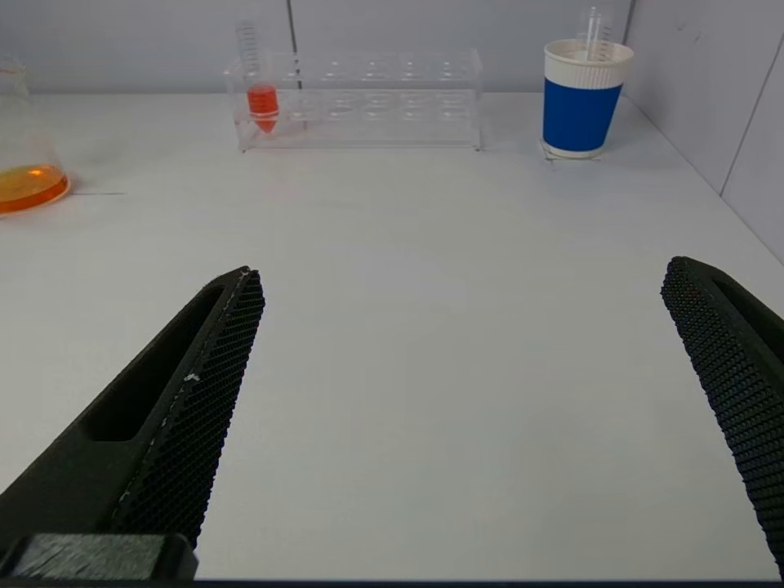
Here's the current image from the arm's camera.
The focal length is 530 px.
The cup at (583, 80) measures 0.06 metres across.
The longest side of the cup at (583, 80) is approximately 0.09 metres.
The camera is separated from the cup at (583, 80) by 0.45 metres.
